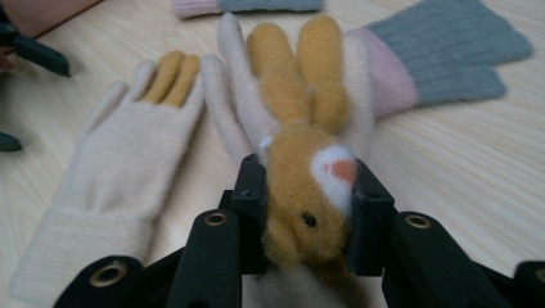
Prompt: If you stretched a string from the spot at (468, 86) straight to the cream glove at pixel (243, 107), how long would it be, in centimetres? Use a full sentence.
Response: As the crow flies, the spot at (468, 86) to the cream glove at pixel (243, 107) is 16.9 centimetres.

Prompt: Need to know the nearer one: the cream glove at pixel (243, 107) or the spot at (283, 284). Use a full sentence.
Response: Out of the cream glove at pixel (243, 107) and the spot at (283, 284), closest to the camera is the spot at (283, 284).

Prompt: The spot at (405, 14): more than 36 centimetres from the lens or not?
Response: nope

